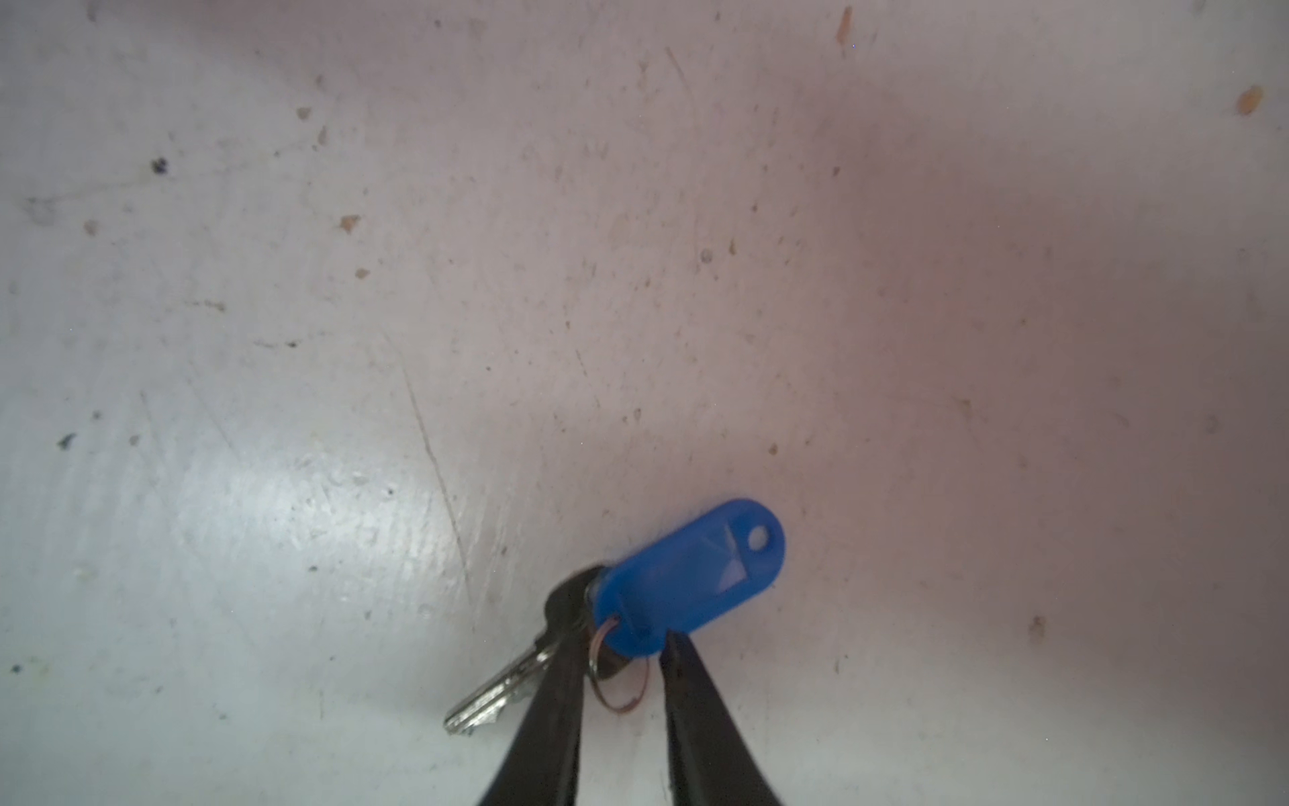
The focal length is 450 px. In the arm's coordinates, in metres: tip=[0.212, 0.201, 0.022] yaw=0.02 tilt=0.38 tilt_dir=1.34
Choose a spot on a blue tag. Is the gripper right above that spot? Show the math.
Blue tag: at (697, 579)
Going straight down, the gripper lands at: (610, 633)
Offset right in the picture ≈ 0.020 m
Offset up in the picture ≈ 0.011 m
Picture right, in the arm's axes = (cos(yaw), sin(yaw)) = (cos(0.02), sin(0.02)) = (1.000, 0.020)
Picture up, in the arm's axes = (-sin(yaw), cos(yaw)) = (-0.020, 1.000)
Move = offset right × picture right + offset up × picture up = 0.020 × (1.000, 0.020) + 0.011 × (-0.020, 1.000) = (0.020, 0.011) m
New position = tip + move = (0.212, 0.201) + (0.020, 0.011) = (0.232, 0.212) m
Length of the move = √(0.020² + 0.011²) = 0.023 m
Lined up (within 0.02 m)? 0.023 ≥ 0.02, so no
